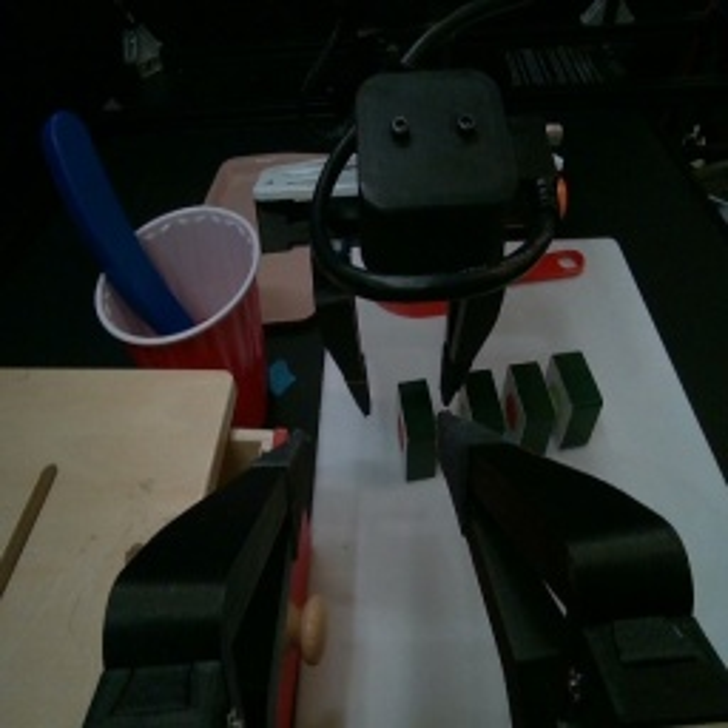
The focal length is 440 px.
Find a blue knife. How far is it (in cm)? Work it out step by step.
Position in the image: (86, 186)
Opposite edges: (87, 240), (126, 218)
Apparent size = sqrt((126 - 87)^2 + (240 - 218)^2) = 45 px
True size ≈ 2.4 cm
Depth = focal length * true size / apparent size = 440 * 2.4 / 45 = 23.5 cm
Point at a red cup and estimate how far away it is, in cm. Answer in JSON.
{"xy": [177, 285], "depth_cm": 30.5}
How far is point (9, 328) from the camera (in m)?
0.41
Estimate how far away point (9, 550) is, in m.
0.17
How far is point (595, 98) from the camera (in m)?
0.54
